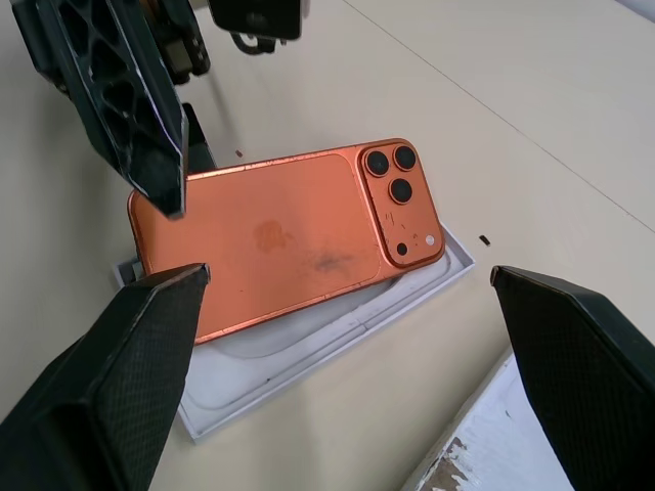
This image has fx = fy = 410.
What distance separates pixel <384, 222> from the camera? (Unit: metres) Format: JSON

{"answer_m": 0.230}

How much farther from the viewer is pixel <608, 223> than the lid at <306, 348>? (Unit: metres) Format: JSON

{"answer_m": 0.097}

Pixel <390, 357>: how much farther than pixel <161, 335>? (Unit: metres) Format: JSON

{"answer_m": 0.152}

